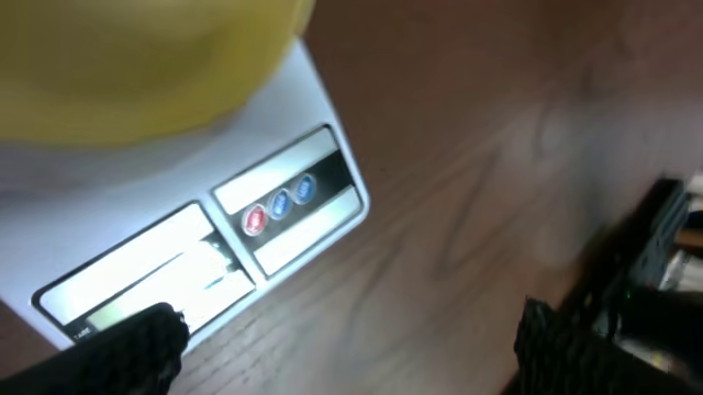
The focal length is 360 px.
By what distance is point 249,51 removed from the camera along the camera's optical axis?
0.108 m

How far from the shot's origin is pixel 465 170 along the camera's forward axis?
0.880 ft

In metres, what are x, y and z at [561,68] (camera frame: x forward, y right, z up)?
(0.319, 0.187, 0.117)

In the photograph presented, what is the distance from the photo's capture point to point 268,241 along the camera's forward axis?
0.584 feet

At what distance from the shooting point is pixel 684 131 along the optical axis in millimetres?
477

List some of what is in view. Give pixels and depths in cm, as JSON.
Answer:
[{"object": "table", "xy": [494, 132], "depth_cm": 28.1}, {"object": "display", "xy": [144, 275], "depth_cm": 14.9}, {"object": "bowl", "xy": [133, 66], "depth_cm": 11.6}, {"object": "scale", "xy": [291, 110], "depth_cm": 17.2}]

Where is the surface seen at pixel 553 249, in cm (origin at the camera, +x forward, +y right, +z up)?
(34.1, 19.1, -5.0)

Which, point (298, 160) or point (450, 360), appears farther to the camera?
point (450, 360)

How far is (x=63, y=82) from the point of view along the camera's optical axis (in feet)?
0.353

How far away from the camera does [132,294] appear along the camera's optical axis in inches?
5.81

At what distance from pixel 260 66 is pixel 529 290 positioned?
0.320m

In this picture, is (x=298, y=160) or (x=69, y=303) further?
(x=298, y=160)

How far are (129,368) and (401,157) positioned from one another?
190mm

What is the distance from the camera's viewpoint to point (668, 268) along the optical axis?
391 millimetres

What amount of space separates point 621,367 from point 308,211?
145 mm

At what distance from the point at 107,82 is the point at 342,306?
0.169 metres

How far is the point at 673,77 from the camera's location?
17.40 inches
